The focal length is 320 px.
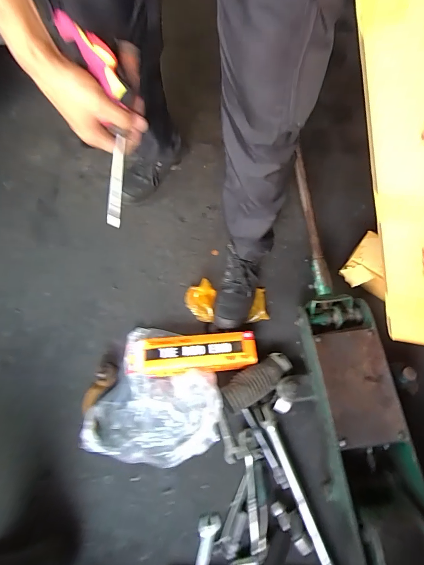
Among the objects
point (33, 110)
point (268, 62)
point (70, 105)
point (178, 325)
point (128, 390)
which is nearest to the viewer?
point (70, 105)

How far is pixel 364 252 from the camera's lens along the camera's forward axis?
82.9 cm

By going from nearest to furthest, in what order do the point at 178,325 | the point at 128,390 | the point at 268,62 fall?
the point at 268,62
the point at 128,390
the point at 178,325

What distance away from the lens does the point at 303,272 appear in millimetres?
969

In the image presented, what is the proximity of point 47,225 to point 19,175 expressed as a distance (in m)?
0.330

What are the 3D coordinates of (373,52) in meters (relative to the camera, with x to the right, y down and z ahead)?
(0.223, -0.318, 0.448)

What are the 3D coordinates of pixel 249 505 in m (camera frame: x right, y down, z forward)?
(0.083, 0.492, 0.713)

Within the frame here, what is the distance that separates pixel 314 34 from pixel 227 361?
63.8 cm

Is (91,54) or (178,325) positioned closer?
(91,54)

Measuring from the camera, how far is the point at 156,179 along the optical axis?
99.7cm

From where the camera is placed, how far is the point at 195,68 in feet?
4.019

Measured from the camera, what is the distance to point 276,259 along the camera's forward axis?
963 millimetres

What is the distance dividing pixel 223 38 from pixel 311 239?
0.525 m

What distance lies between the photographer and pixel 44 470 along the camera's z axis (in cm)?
75.4

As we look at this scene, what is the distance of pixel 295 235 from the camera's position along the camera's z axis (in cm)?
99.4

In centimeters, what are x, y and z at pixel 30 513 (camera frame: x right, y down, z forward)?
(-39.2, 49.8, 69.8)

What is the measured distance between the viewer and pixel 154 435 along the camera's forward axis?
30.25 inches

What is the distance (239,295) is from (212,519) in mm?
511

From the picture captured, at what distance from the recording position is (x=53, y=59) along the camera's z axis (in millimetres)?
357

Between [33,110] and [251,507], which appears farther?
[33,110]

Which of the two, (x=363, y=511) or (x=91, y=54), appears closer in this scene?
(x=91, y=54)

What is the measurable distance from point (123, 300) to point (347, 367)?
0.613 m

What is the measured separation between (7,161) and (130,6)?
0.876 meters
